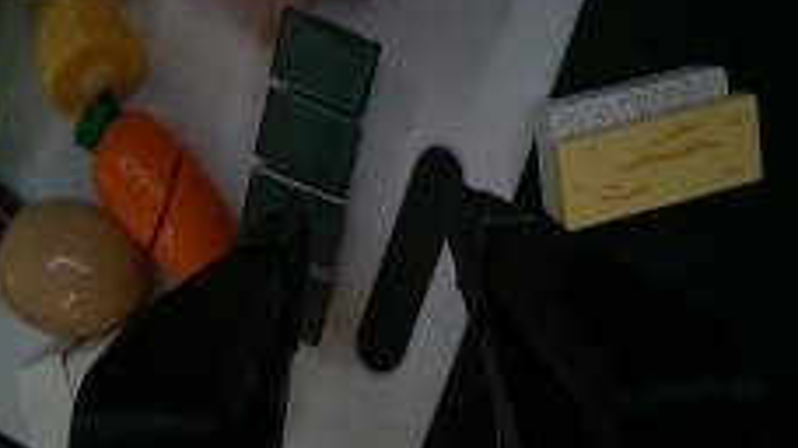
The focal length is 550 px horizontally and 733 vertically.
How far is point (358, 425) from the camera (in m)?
0.250
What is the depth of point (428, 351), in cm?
24.7
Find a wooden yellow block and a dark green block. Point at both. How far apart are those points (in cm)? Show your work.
Wooden yellow block: pixel (712, 145), depth ≈ 20.7 cm
Dark green block: pixel (327, 61), depth ≈ 20.4 cm
Difference in the image plane ≈ 14.8 cm
Depth difference = 20.7 - 20.4 = 0.3 cm
Total distance = sqrt(difference in the image plane^2 + depth difference^2) = sqrt(14.8^2 + 0.3^2) = 14.8 cm
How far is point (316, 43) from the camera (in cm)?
20.3
